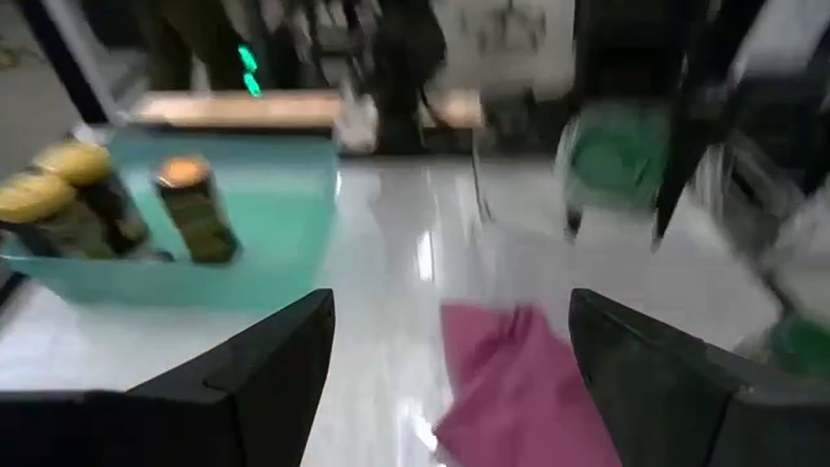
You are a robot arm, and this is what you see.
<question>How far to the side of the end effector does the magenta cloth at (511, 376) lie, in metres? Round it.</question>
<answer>Roughly 0.06 meters right for the magenta cloth at (511, 376).</answer>
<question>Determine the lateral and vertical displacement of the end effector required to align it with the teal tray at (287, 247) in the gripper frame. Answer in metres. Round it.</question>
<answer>In the end effector's frame, pointing the fingers straight at the teal tray at (287, 247) calls for a shift of 0.15 meters left and 0.11 meters down.</answer>
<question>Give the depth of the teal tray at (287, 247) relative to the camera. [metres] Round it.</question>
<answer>Around 0.45 meters.</answer>
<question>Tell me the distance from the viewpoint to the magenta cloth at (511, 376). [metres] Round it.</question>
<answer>That's 0.31 meters.</answer>
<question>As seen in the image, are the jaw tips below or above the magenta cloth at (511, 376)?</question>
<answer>The jaw tips appear above the magenta cloth at (511, 376) in the image.</answer>
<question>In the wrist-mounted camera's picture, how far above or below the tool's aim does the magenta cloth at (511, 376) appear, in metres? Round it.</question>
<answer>That's 0.15 meters down, gripper frame.</answer>
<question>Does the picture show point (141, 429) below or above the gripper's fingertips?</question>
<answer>In the picture, point (141, 429) is below the gripper's fingertips.</answer>
